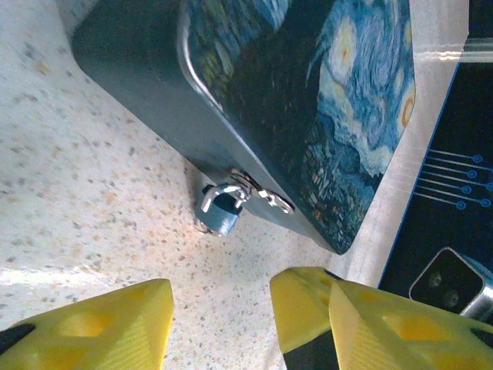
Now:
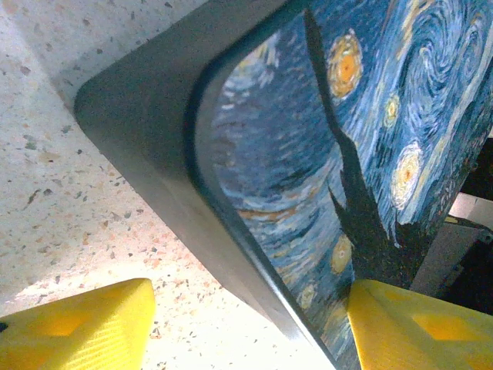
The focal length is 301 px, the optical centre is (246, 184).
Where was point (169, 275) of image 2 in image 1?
[120, 213]
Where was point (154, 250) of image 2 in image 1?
[112, 184]
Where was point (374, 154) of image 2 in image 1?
moved
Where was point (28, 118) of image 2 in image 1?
[33, 30]
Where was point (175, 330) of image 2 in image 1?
[114, 269]
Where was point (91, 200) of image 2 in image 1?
[68, 119]
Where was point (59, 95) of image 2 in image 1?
[64, 21]
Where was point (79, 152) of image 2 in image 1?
[69, 74]
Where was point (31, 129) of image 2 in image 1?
[33, 40]
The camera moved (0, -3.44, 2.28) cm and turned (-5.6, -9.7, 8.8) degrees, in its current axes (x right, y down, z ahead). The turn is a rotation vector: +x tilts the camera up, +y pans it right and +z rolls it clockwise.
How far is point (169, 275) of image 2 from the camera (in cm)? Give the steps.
Match in image 1: (120, 213)
Lens distortion: small
With the camera's turn undone = (120, 213) rotated by (5.6, 9.7, -8.8) degrees = (180, 197)
Disparity in y = 197 - 275 = -78 px
Pixels from centre = 197 - 184 = 13 px
Depth = (focal length * move down - pixels from centre * move ahead) / disparity = (301 * (-3.44) - 13 * 2.28) / (-78) = (-1035.44 - 29.64) / (-78) = -1065.08 / (-78) = 13.7 cm
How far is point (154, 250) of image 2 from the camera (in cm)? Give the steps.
Match in image 1: (112, 184)
Lens distortion: small
With the camera's turn undone = (112, 184) rotated by (5.6, 9.7, -8.8) degrees = (168, 171)
Disparity in y = 171 - 250 = -79 px
Pixels from centre = 171 - 184 = -13 px
Depth = (focal length * move down - pixels from centre * move ahead) / disparity = (301 * (-3.44) - (-13) * 2.28) / (-79) = (-1035.44 - (-29.64)) / (-79) = -1005.8 / (-79) = 12.7 cm
